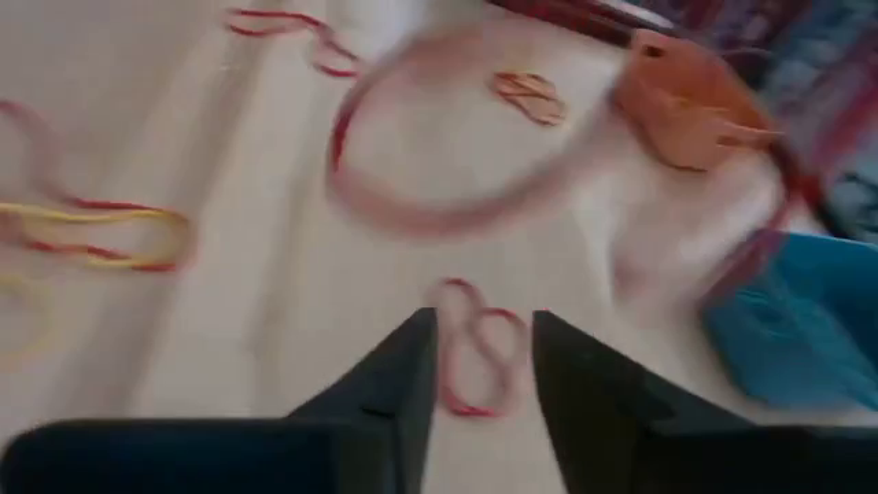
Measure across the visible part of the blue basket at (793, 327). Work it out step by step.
Actual span ≈ 11.2 cm
Edge pixels: (789, 235), (789, 408)
Apparent span = 408 - 235 = 173 px
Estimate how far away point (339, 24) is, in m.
0.39
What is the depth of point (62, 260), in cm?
18.9
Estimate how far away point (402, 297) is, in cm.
23.5
